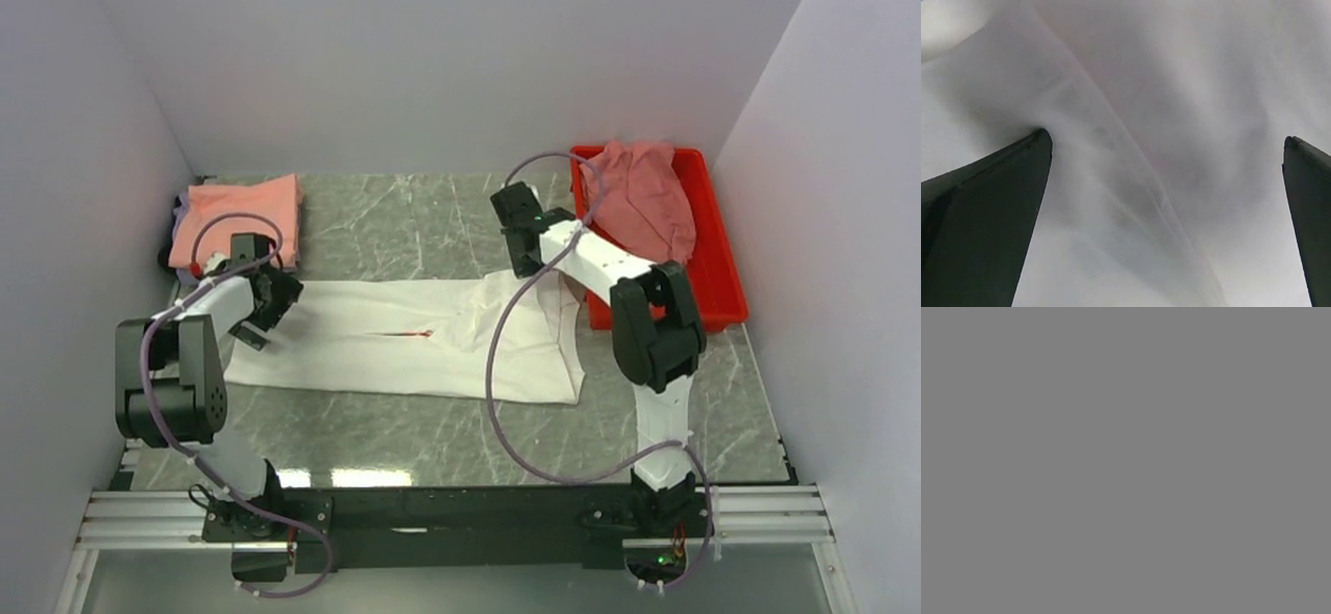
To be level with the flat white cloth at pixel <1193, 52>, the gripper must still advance 0.030 meters.
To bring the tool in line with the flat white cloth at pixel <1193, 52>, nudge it right.
